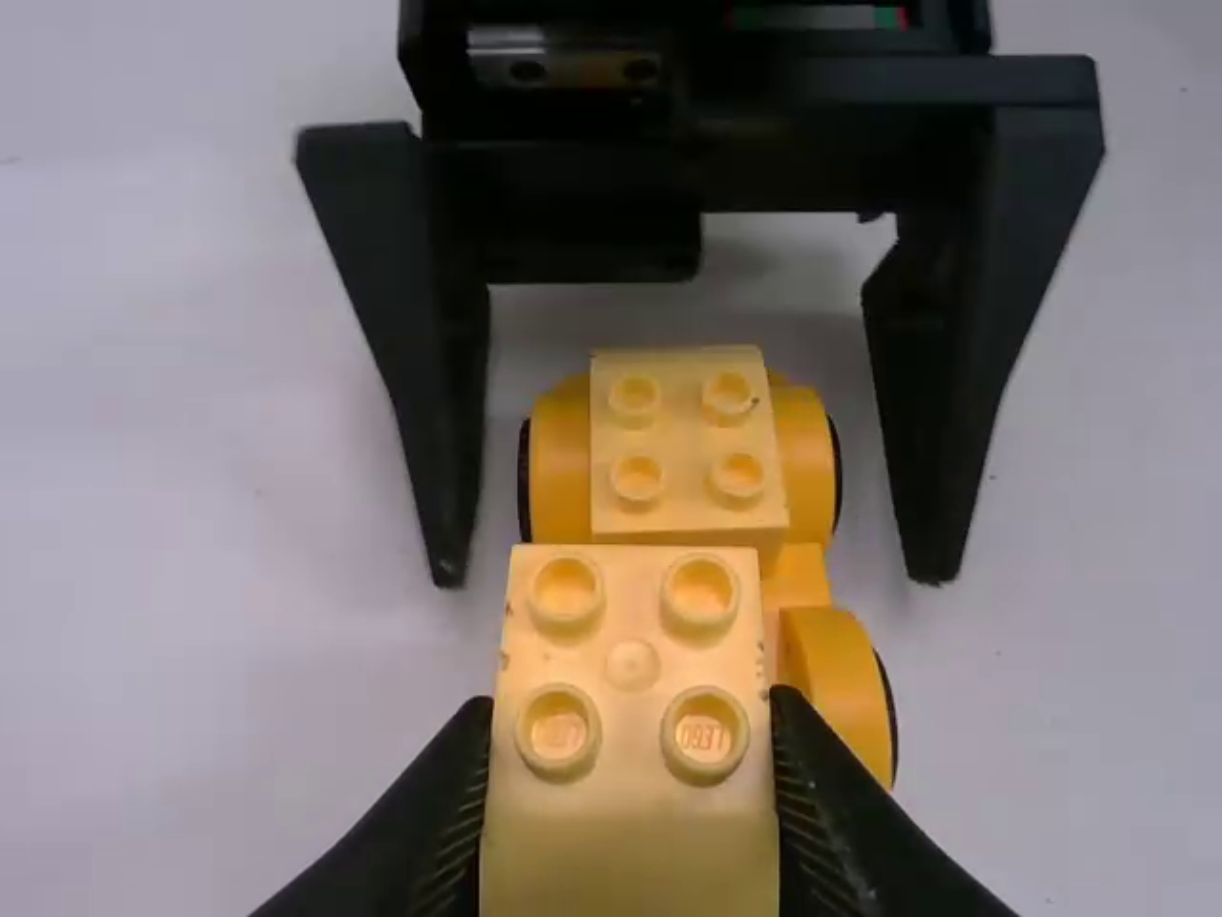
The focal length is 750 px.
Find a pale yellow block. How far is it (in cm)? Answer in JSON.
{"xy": [631, 807], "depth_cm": 7.8}
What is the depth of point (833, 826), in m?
0.062
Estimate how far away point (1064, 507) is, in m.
0.164
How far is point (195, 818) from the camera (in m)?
0.131
